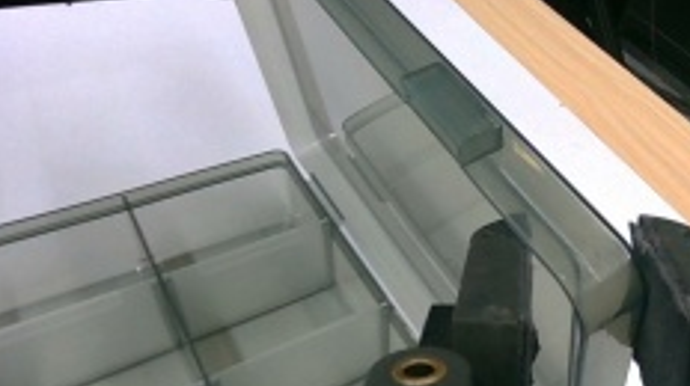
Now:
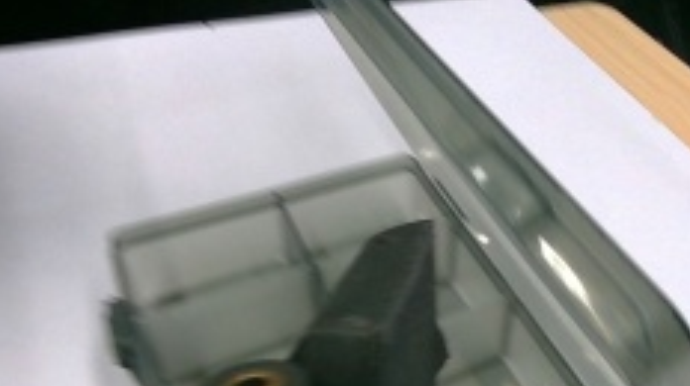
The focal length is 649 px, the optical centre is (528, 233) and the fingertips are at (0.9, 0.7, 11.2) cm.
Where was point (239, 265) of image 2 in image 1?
[83, 279]
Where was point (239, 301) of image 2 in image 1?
[76, 320]
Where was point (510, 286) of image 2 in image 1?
[382, 290]
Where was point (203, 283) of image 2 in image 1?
[38, 301]
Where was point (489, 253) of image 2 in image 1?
[362, 255]
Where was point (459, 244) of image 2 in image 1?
[334, 247]
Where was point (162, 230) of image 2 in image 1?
out of view
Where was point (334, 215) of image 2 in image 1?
[193, 219]
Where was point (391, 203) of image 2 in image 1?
[260, 204]
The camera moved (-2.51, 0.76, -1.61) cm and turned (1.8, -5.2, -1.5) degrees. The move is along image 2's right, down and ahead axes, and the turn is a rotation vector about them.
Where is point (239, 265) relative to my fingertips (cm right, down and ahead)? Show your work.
Match in image 1: (83, 279)
Lens distortion: small
With the camera's turn undone = (83, 279) rotated by (-1.8, 5.2, 1.5) degrees = (163, 286)
Shift in x = 163 - 239 = -76 px
Pixels from centre = 163 - 528 = -365 px
Depth = (focal length * move right - pixels from centre * move ahead) / shift = (649 * (-2.51) - (-365) * (-1.61)) / (-76) = (-1628.99 - 587.65) / (-76) = -2216.64 / (-76) = 29.2 cm
Right of the camera = (x - centre x) * depth / focal length = (239 - 528) * 29.2 / 649 = -13.0 cm
Down from the camera = (y - centre y) * depth / focal length = (265 - 233) * 29.2 / 649 = 1.4 cm
From the fingertips = (right, down, depth) - fingertips = (-13.0, 1.4, 29.2) - (0.9, 0.7, 11.2) = (-13.9, 0.7, 18.0) cm
Would the fingertips close on that exact spot? no
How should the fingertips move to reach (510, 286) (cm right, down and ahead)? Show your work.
Match in image 1: (382, 290)
Lens distortion: small
With the camera's turn undone = (382, 290) rotated by (-1.8, 5.2, 1.5) degrees = (441, 306)
Shift in x = 441 - 510 = -69 px
Pixels from centre = 441 - 528 = -87 px
Depth = (focal length * move right - pixels from centre * move ahead) / shift = (649 * (-2.51) - (-87) * (-1.61)) / (-69) = (-1628.99 - 140.07) / (-69) = -1769.06 / (-69) = 25.6 cm
Right of the camera = (x - centre x) * depth / focal length = (510 - 528) * 25.6 / 649 = -0.7 cm
Down from the camera = (y - centre y) * depth / focal length = (286 - 233) * 25.6 / 649 = 2.1 cm
From the fingertips = (right, down, depth) - fingertips = (-0.7, 2.1, 25.6) - (0.9, 0.7, 11.2) = (-1.6, 1.4, 14.4) cm
Would the fingertips close on that exact spot? no
